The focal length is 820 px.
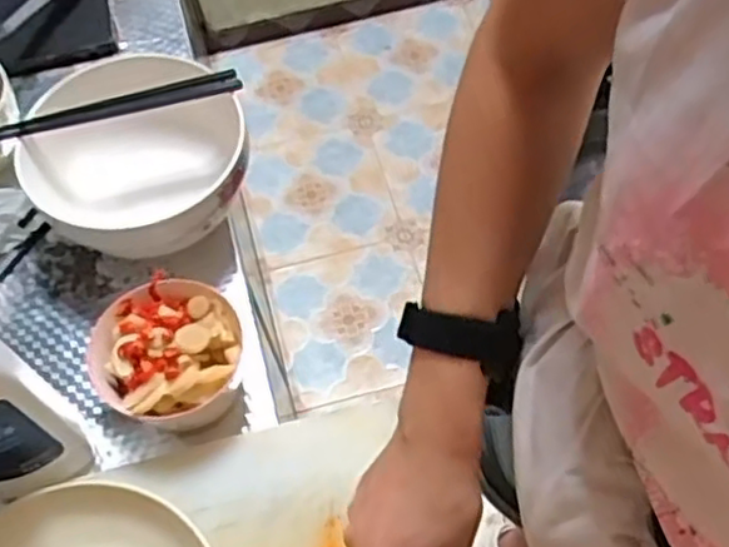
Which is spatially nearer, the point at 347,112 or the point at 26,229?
the point at 26,229

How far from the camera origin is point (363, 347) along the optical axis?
1512 mm

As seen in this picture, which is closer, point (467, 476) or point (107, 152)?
point (467, 476)

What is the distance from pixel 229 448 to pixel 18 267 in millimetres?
271

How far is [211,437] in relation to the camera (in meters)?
0.606

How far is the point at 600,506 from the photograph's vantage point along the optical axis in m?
0.349

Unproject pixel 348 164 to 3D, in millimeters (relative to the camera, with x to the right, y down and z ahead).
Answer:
(-32, -227, 1770)

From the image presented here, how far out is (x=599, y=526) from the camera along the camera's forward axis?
1.144 ft

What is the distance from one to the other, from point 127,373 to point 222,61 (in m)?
1.538

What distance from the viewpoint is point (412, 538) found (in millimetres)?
422

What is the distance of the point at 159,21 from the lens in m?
0.876

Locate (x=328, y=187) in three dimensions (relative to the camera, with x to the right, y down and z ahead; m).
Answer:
(-0.073, -0.175, 1.725)

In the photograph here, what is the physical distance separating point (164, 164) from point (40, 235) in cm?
12.4

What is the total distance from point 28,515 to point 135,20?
0.535 m

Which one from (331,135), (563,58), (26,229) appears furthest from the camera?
(331,135)

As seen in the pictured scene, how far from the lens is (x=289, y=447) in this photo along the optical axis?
0.589 meters

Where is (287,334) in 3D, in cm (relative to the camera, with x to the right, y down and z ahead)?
(-14.4, 11.8, 153.6)

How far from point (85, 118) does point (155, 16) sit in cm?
23.8

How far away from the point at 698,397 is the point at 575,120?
18.7 cm

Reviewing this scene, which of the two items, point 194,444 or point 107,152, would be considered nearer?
point 194,444

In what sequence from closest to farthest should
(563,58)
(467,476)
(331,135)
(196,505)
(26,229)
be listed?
1. (563,58)
2. (467,476)
3. (196,505)
4. (26,229)
5. (331,135)

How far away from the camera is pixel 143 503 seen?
55.9cm

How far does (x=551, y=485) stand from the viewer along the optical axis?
0.369 m
